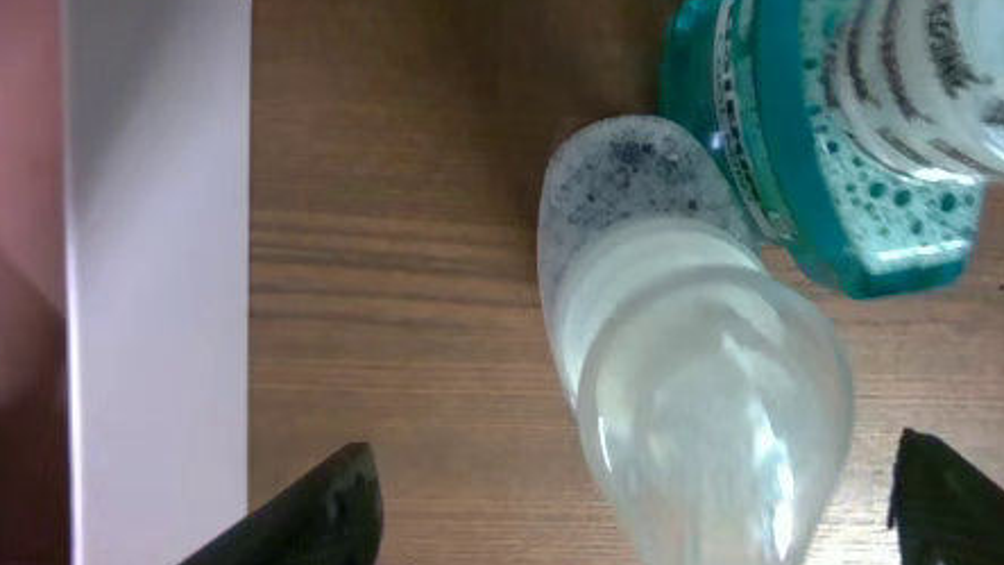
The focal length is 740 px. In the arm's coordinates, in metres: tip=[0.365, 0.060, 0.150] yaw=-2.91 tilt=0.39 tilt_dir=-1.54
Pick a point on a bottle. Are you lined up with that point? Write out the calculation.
Bottle: pixel (905, 66)
Going straight down, the gripper lands at: (572, 296)
Offset right in the image ≈ 0.033 m
Offset up in the image ≈ 0.054 m
Image right, in the arm's axes = (cos(yaw), sin(yaw)) = (cos(-2.91), sin(-2.91)) = (-0.973, -0.230)
Image up, in the arm's axes = (-sin(yaw), cos(yaw)) = (0.230, -0.973)
Move = offset right × image right + offset up × image up = 0.033 × (-0.973, -0.230) + 0.054 × (0.230, -0.973) = (-0.020, -0.060) m
Target = tip + move = (0.365, 0.060) + (-0.020, -0.060) = (0.345, 0.000) m
Distance to move = √((-0.020)² + (-0.060)²) = 0.063 m
Lined up (within 0.02 m)? 0.063 ≥ 0.02, so no
